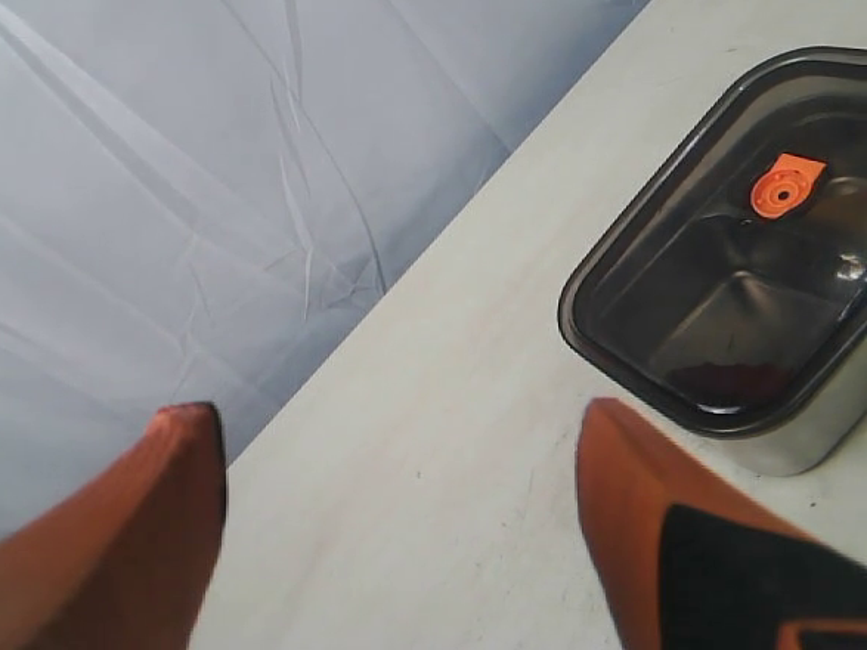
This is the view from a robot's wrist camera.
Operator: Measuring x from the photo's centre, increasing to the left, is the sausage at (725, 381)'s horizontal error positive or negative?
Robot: Negative
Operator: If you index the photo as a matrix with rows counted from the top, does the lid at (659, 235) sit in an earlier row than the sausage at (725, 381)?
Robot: Yes
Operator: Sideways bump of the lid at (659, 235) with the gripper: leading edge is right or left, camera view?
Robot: Right
